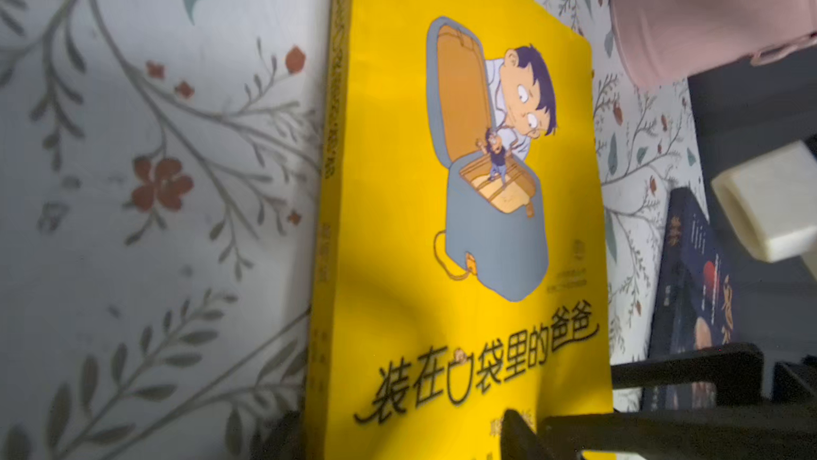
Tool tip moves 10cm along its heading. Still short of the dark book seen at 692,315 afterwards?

Yes

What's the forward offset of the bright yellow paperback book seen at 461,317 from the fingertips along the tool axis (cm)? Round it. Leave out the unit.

3

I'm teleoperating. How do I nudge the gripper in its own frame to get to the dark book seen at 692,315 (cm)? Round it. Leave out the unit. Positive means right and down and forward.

[23, 10, 16]

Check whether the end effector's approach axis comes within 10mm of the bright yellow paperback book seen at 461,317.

No

